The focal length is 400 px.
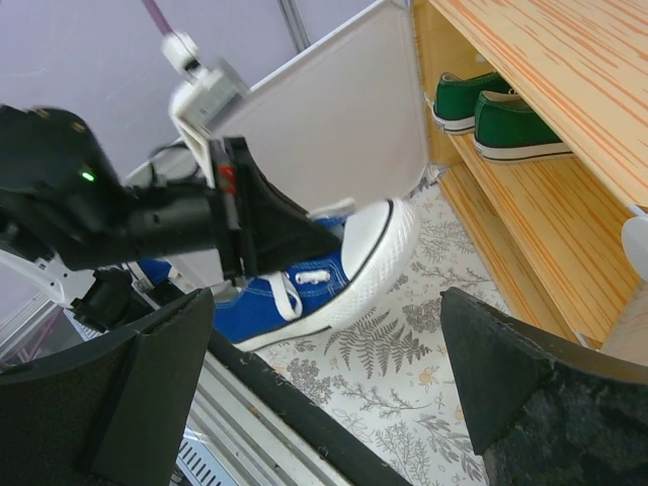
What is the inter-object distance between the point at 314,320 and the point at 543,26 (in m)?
0.296

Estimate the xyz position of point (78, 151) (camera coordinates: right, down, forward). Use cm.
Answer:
(-13.2, -5.1, 20.7)

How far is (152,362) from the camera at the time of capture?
0.321 ft

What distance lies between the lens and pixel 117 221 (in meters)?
0.252

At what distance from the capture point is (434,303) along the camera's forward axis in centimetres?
54.9

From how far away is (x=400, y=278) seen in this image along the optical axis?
587 mm

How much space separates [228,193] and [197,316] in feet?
0.483

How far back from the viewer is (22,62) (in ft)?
2.171

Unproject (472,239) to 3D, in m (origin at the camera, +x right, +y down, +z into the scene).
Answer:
(0.213, -0.012, 0.582)

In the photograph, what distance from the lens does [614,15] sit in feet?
0.969

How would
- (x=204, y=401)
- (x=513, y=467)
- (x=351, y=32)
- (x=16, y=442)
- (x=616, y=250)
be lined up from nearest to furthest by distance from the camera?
(x=16, y=442) < (x=513, y=467) < (x=616, y=250) < (x=351, y=32) < (x=204, y=401)

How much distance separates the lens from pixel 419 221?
285 mm

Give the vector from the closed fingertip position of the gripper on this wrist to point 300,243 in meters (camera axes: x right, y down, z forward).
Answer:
(-0.022, -0.022, 0.175)

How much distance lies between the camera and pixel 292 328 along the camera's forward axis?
31.6 cm

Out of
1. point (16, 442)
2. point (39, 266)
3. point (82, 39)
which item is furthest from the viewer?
point (82, 39)

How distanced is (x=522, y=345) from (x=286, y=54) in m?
1.109

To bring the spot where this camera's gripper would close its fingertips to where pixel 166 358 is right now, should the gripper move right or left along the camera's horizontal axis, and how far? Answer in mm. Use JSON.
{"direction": "left", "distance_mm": 43}

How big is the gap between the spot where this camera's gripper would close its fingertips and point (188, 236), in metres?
0.161

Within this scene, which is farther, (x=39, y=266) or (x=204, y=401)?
(x=204, y=401)

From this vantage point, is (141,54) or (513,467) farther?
(141,54)

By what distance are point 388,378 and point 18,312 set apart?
765 mm

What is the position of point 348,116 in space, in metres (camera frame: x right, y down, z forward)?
(0.028, -0.175, 0.529)

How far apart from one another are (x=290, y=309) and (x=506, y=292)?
334 mm

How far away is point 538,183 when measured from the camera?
0.430 m

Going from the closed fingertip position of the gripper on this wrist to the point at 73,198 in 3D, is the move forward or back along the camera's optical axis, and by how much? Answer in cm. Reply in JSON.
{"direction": "forward", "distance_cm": 6.4}

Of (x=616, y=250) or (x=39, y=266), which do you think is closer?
(x=616, y=250)

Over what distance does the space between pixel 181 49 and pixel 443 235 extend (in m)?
0.466
